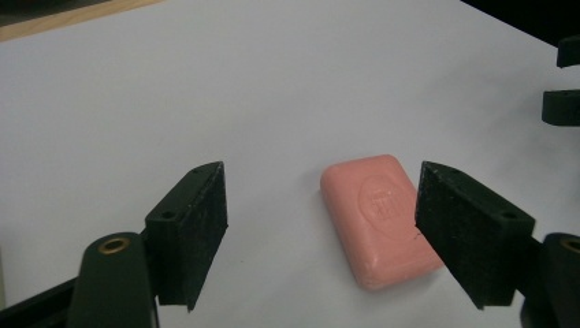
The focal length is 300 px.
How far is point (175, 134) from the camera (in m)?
0.230
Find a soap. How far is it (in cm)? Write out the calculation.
Position in the image: (379, 217)
Opposite edges: (356, 160), (402, 282)
Span in the image = √((402 − 356)² + (282 − 160)²) = 130 px
Physical span ≈ 7.5 cm
Depth = focal length × physical span / span in the image = 300 × 7.5 / 130 = 17.3 cm
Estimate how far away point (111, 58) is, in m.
0.279
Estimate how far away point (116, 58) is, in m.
0.279
